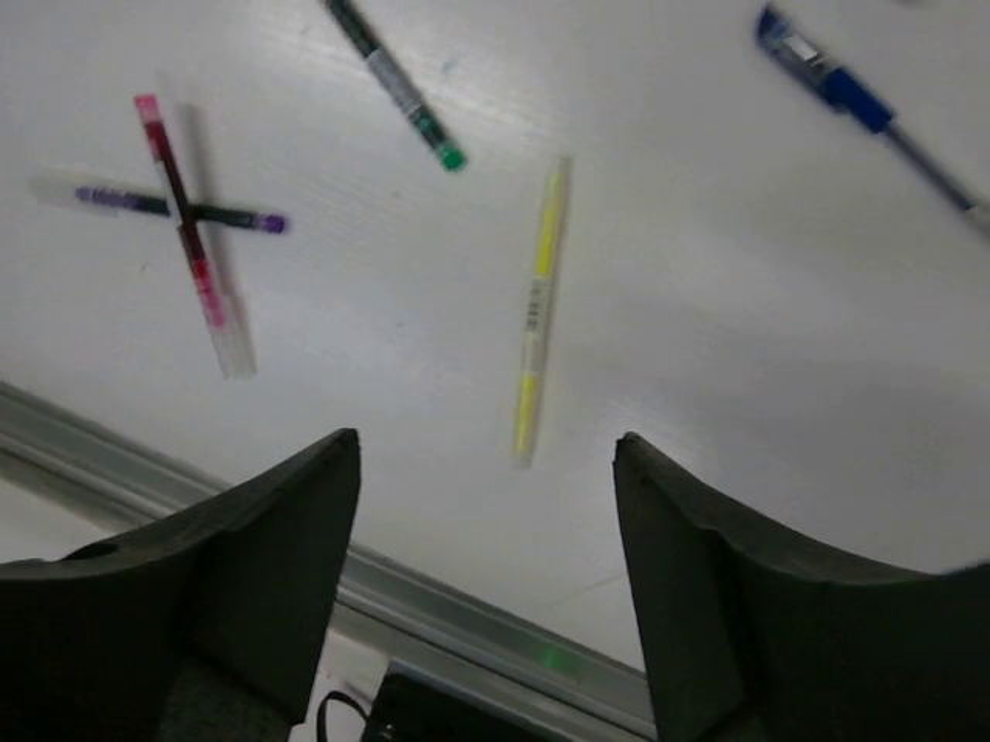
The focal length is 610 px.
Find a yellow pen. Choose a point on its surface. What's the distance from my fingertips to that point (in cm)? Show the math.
Where the fingertips would meet: pixel (484, 445), depth ≈ 14.9 cm
Yellow pen: pixel (535, 309), depth ≈ 28.2 cm
Ahead = object depth - fingertip depth = 28.2 - 14.9 = 13.3 cm
Right of the fingertips ≈ 1.8 cm
Down from the fingertips ≈ -4.5 cm
Distance = √(ahead² + right² + down²) = √(13.3² + 1.8² + (-4.5)²) = 14.2 cm
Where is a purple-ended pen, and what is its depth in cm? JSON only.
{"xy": [93, 198], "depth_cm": 31.1}
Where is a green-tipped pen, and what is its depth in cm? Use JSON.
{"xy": [395, 85], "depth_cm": 26.1}
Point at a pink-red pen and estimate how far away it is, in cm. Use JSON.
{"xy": [198, 263], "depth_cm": 30.0}
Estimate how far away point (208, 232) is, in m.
0.307
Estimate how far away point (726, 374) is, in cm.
27.8
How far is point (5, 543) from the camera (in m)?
0.402
